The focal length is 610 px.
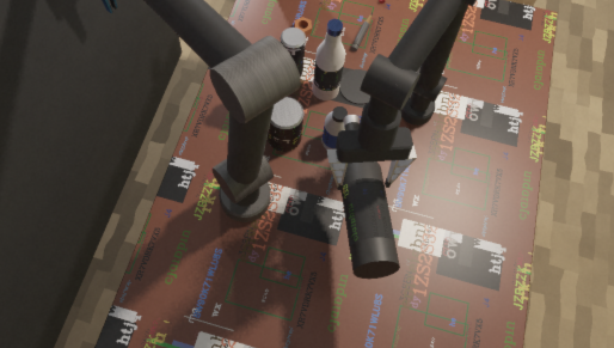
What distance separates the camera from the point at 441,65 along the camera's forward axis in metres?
1.10

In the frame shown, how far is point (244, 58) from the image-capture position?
2.412ft

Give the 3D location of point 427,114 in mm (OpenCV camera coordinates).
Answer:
(256, -128, 1318)

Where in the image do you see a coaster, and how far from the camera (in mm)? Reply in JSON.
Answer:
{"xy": [352, 86], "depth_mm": 1373}

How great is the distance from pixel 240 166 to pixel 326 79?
36.3cm

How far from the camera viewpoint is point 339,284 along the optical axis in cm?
119.6

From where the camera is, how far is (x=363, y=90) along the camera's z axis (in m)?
0.83

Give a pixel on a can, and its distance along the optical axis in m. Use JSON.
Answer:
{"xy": [286, 124], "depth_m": 1.205}

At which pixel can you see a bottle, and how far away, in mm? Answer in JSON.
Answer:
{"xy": [368, 218], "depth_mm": 1013}

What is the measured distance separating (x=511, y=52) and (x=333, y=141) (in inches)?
19.91

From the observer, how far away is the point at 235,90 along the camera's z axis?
0.72 m

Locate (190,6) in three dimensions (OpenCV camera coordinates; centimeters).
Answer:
(-15.6, -22.4, 80.9)

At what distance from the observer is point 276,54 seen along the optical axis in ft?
2.42

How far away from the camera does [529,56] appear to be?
1.44 metres

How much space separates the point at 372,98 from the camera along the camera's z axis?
85.4cm
